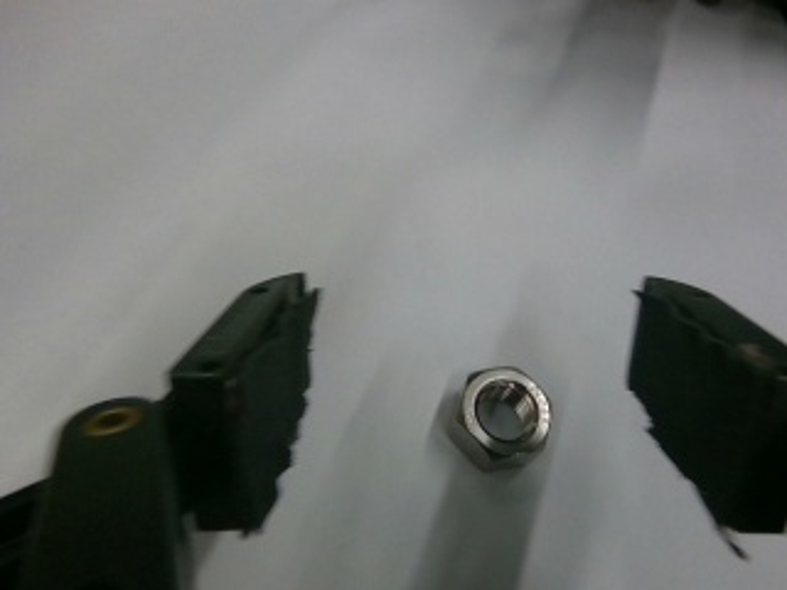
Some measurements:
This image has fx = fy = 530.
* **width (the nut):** 2.2 centimeters
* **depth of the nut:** 11.5 centimeters
